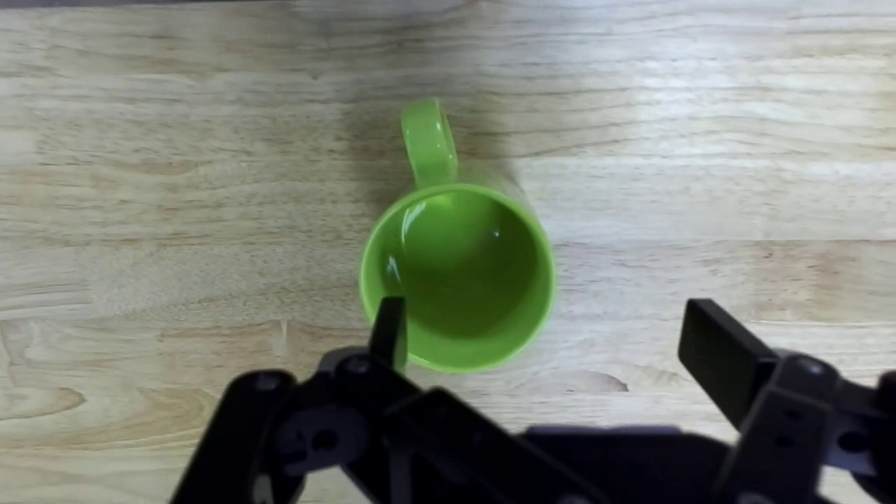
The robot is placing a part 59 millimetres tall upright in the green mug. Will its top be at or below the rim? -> yes
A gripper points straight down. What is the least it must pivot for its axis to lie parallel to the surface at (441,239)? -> 87 deg
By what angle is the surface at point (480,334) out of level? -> 85 deg
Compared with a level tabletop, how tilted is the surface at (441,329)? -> 87 deg
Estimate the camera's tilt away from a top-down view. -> 16 deg
